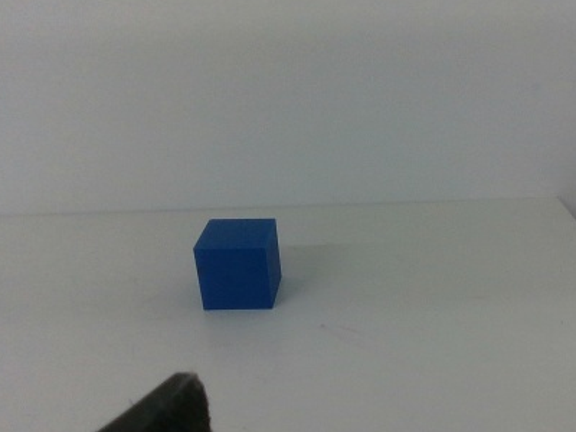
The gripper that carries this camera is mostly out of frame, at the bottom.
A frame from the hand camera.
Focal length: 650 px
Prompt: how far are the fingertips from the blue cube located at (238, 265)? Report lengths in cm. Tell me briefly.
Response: About 35.3 cm from the blue cube located at (238, 265).

